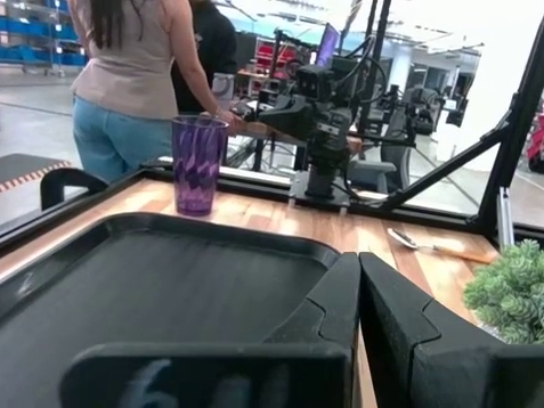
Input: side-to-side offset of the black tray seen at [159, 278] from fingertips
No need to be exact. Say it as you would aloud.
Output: left: twenty-one centimetres
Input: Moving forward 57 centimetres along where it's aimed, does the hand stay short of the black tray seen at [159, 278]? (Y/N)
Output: N
